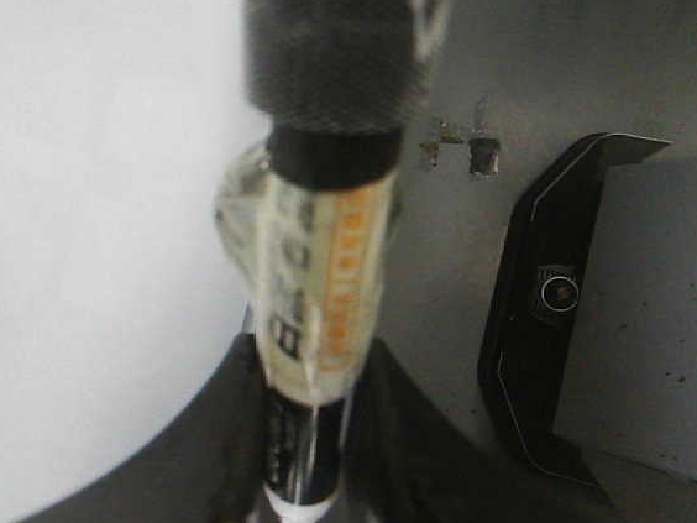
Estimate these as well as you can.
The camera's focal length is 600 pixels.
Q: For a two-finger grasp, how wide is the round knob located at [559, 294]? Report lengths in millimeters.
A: It's about 48 mm across.
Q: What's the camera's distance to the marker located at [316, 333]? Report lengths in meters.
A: It's about 0.095 m away.
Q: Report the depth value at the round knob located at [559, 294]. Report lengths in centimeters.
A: I'd estimate 84.2 cm.
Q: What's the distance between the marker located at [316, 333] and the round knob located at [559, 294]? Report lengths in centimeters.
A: Estimated: 82.3 cm.
